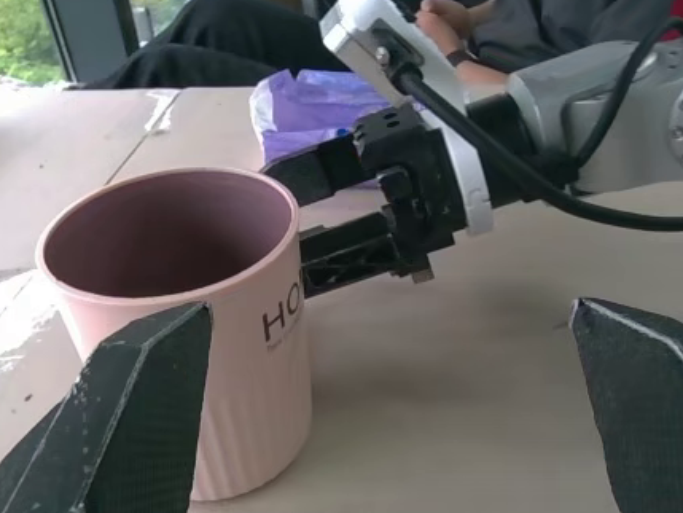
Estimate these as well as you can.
Seen from the camera, the spot at pixel [311, 195] lies at a depth of 299 mm.
Measured from the camera, the closer of the spot at pixel [78, 407] and the spot at pixel [5, 314] is the spot at pixel [78, 407].
Of the spot at pixel [285, 488] and the spot at pixel [432, 21], the one nearer the lens is the spot at pixel [285, 488].
